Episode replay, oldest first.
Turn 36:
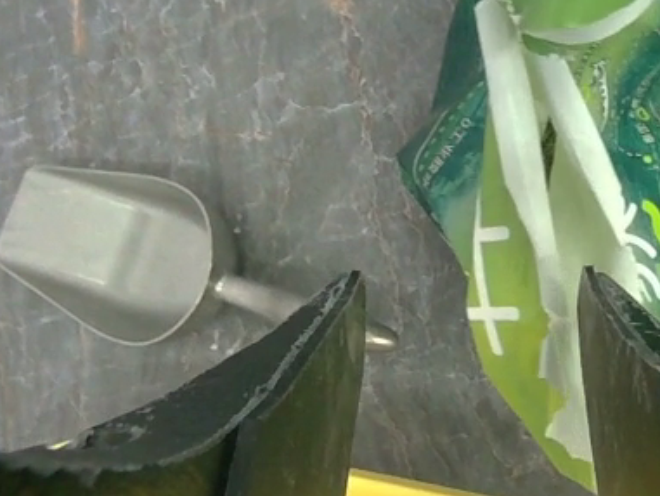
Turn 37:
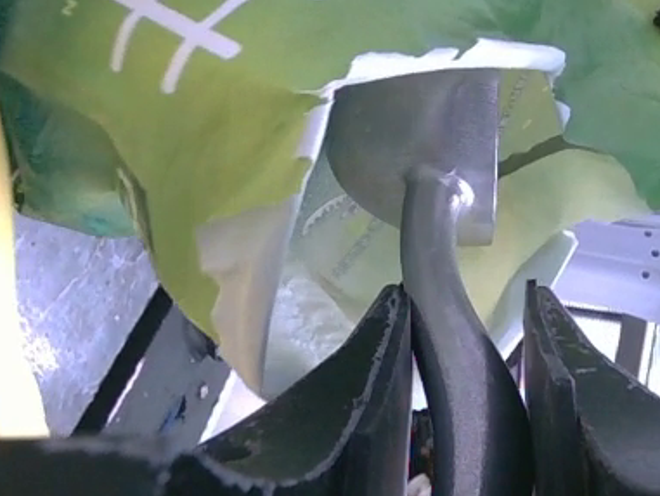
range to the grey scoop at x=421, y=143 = 0.150 meters
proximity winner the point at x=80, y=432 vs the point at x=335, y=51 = The point at x=335, y=51
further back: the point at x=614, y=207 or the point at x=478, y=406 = The point at x=614, y=207
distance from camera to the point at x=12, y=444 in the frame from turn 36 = 0.451 meters
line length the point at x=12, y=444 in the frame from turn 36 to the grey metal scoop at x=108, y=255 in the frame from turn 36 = 0.117 meters
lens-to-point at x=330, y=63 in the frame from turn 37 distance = 0.127 meters
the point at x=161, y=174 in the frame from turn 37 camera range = 0.139 meters
